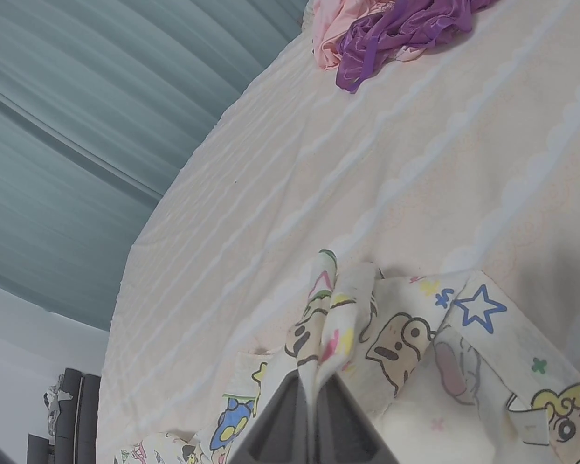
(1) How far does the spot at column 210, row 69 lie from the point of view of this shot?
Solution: 117.8 centimetres from the camera.
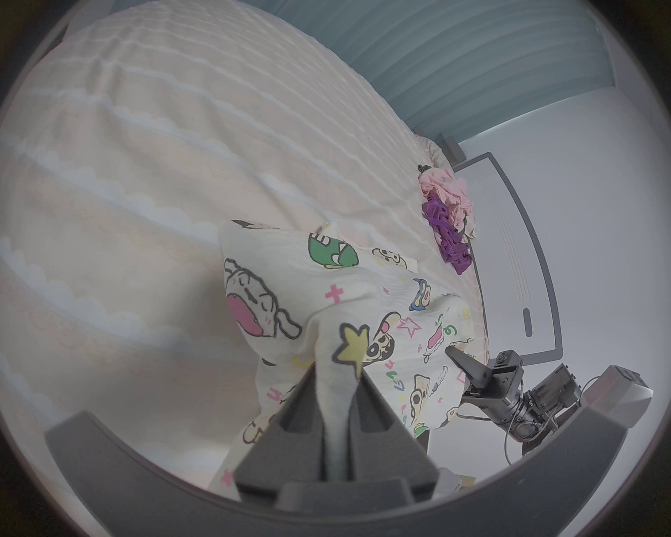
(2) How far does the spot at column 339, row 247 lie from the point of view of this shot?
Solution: 12.3 centimetres from the camera.
